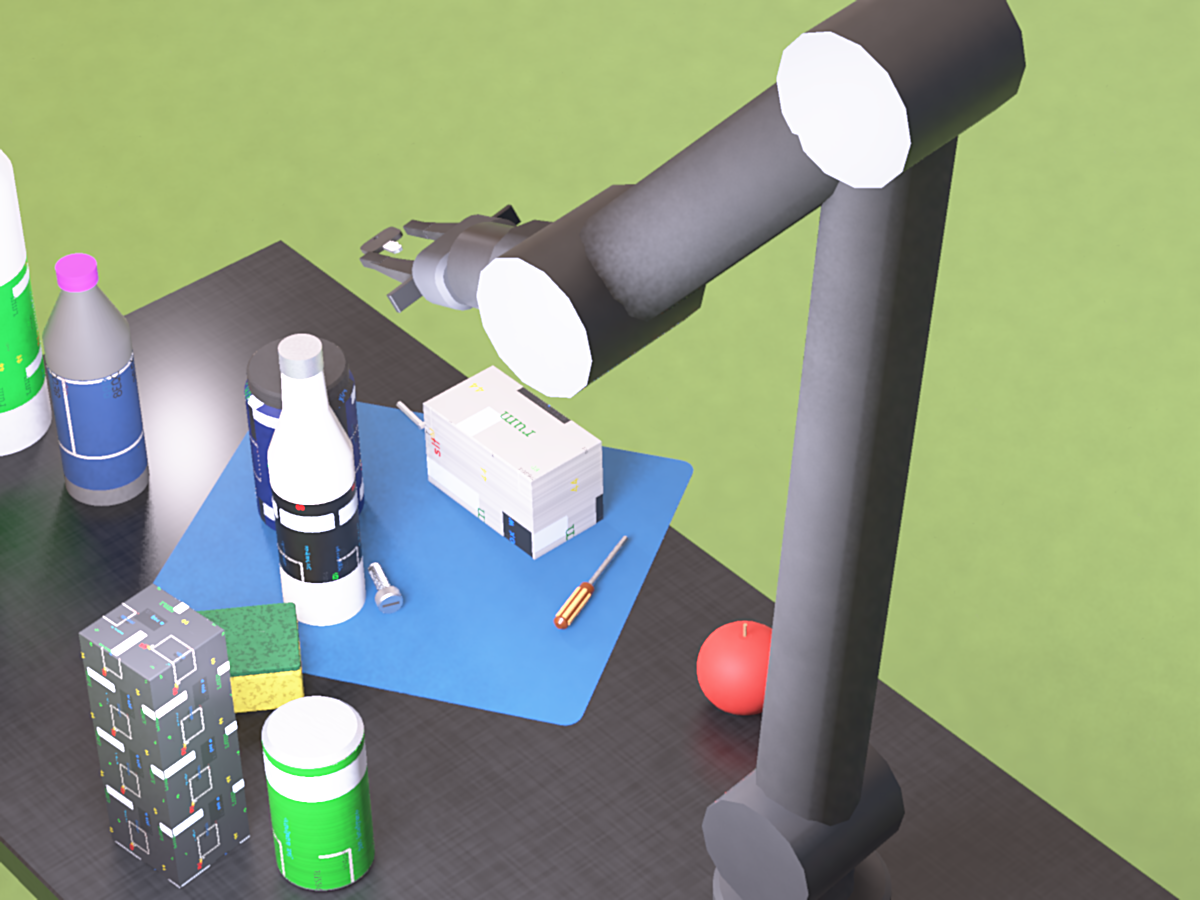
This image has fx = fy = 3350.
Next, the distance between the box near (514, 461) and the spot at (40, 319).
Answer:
about 1.48 meters
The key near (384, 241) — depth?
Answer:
about 2.15 meters
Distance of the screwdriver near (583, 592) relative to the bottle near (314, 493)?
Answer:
about 0.22 meters
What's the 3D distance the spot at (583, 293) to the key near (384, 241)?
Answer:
about 0.34 meters
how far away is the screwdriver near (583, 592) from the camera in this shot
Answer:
about 2.43 meters
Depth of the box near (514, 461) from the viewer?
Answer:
about 2.45 meters
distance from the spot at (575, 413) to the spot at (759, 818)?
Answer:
about 1.59 meters
